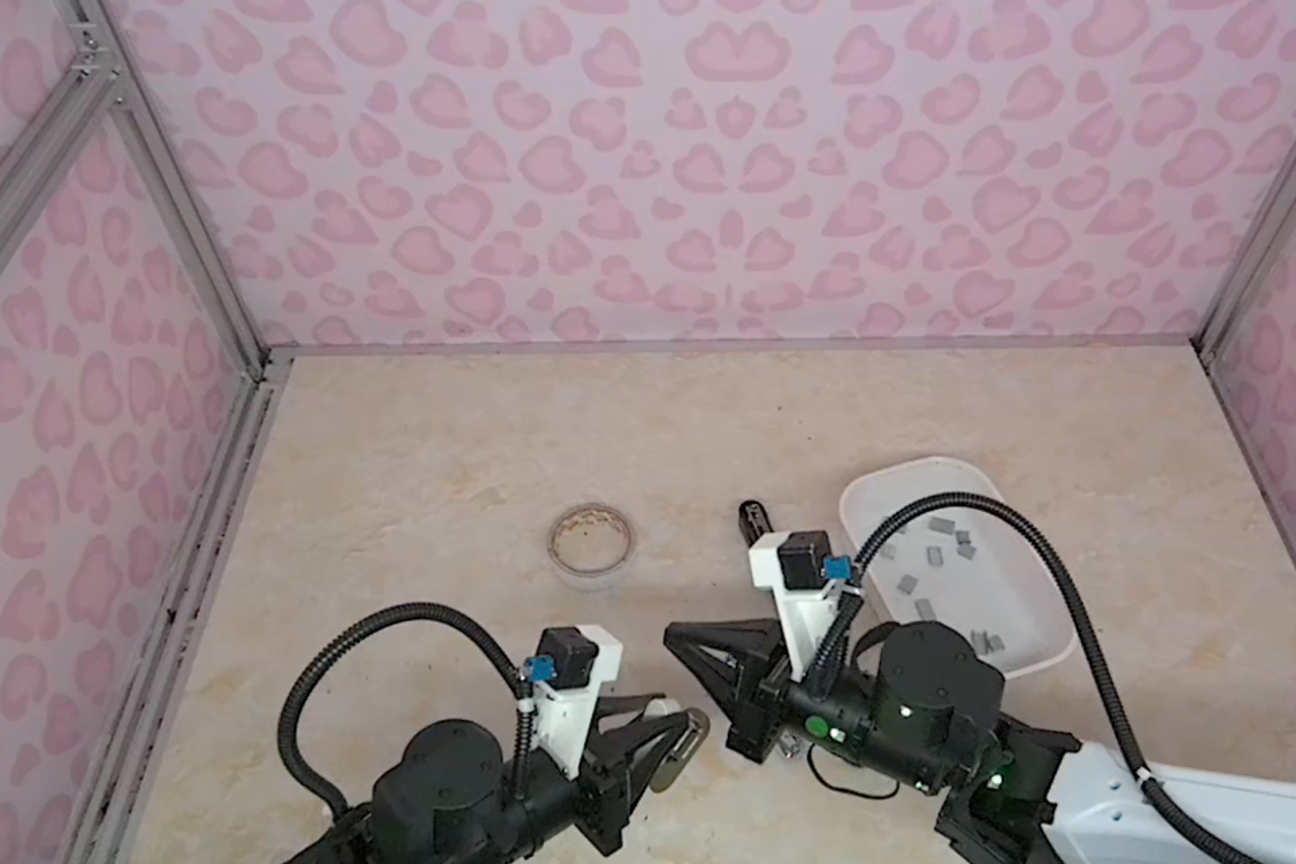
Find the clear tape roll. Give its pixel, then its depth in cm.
(592, 539), 105.5 cm
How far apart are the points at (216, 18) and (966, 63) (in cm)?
72.2
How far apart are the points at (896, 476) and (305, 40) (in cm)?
72.2
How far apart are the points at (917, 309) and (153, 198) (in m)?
0.871
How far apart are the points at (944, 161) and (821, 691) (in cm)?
66.4
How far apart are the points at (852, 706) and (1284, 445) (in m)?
0.782
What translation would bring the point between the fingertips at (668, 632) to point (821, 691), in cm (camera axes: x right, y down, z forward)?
9.7, 1.9, -9.1
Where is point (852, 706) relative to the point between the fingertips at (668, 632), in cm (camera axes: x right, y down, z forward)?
11.9, 3.2, -7.6
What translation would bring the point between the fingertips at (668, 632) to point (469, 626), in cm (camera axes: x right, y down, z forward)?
-11.7, -2.7, -12.3
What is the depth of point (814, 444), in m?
1.143
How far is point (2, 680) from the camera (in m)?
0.841
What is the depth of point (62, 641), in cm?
91.8
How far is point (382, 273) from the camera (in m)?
1.186
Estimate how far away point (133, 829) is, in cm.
88.2
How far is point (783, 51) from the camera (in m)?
0.983
